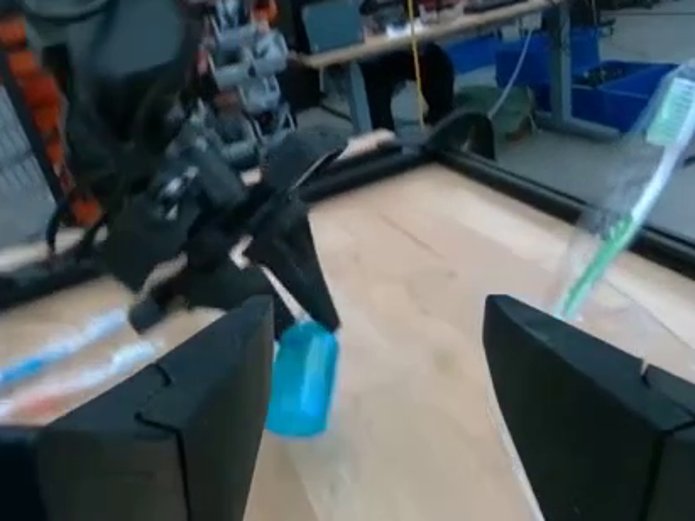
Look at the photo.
With y measured upward from the image's bottom edge, which of the tube at <301, 376> or the green toothbrush at <618, 235> comes first when sorting by y ascending?

the tube

If I put my fingers on the left side of the green toothbrush at <618, 235>, from the camera's view, are they between the green toothbrush at <618, 235> and the tube at <301, 376>?

yes

To push the green toothbrush at <618, 235> off the nearer of the photo's left and right edges, which side of it do I poke, left or right?

left

